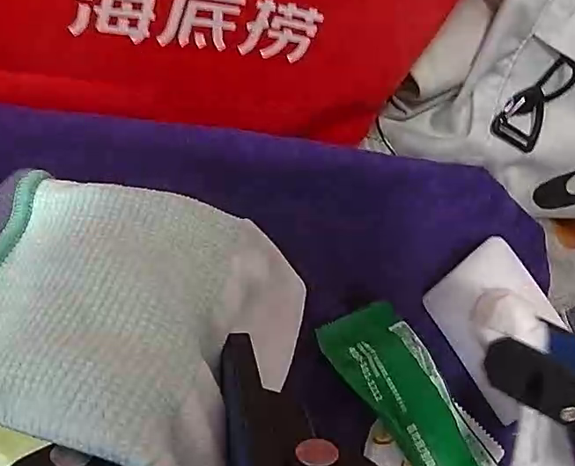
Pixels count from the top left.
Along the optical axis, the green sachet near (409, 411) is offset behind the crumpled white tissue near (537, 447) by 6 cm.
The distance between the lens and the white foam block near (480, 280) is 25 cm.
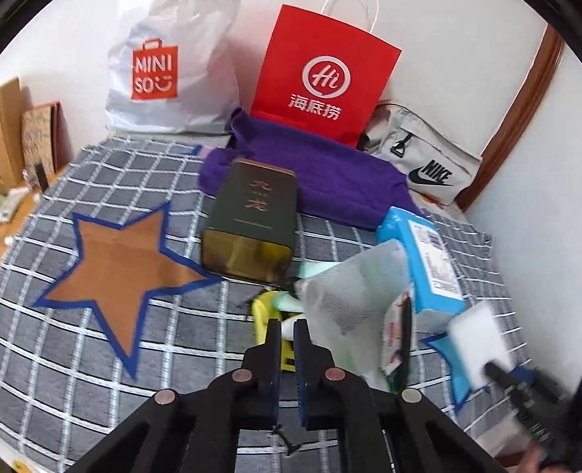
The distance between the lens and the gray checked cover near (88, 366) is 13 cm.
